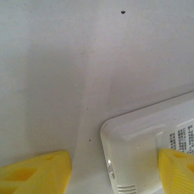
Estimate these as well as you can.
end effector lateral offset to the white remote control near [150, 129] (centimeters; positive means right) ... 2.0
